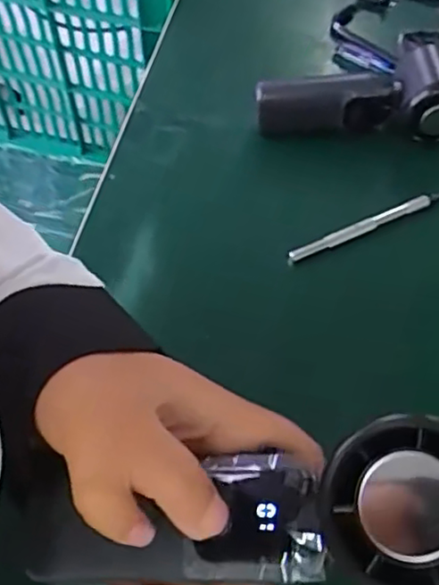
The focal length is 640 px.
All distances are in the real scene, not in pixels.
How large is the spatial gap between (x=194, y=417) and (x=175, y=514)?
3.6cm

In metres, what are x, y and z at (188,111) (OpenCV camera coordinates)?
(-0.024, -0.144, 0.515)

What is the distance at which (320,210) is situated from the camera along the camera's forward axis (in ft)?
1.59

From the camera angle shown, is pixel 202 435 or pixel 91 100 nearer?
pixel 202 435

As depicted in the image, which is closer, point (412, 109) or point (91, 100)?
point (412, 109)

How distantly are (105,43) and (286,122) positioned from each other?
384 mm

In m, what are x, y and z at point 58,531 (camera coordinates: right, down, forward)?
(-0.058, 0.086, 0.229)

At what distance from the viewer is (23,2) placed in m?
0.76

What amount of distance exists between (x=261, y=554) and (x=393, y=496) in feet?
0.17

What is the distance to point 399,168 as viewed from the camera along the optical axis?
0.49 metres

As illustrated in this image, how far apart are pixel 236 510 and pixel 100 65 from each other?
2.355 feet

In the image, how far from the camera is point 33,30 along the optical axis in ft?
2.61

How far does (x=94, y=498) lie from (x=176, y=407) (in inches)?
1.79

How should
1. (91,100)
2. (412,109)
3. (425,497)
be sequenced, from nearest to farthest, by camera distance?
(425,497)
(412,109)
(91,100)

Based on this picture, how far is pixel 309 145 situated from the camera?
0.51 m

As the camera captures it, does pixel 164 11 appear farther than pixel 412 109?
Yes

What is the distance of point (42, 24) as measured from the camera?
78.5 cm

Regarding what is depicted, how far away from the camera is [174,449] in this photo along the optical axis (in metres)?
0.20

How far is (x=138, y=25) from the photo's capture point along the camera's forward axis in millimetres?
741

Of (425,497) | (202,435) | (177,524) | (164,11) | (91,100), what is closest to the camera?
(425,497)

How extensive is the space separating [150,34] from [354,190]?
1.273 ft

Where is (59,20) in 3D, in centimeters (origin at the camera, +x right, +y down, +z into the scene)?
(-19.2, -32.7, 78.5)

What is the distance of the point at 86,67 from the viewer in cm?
82.0
